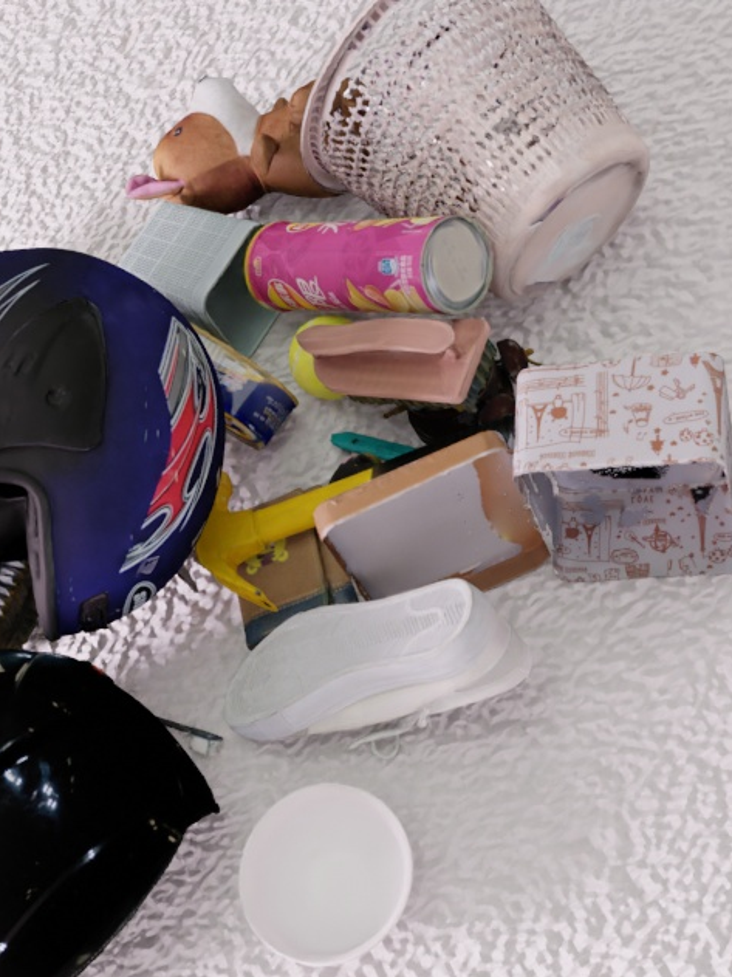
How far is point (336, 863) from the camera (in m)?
0.906
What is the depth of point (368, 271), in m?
1.022
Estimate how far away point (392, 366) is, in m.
0.989
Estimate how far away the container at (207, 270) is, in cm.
117.8
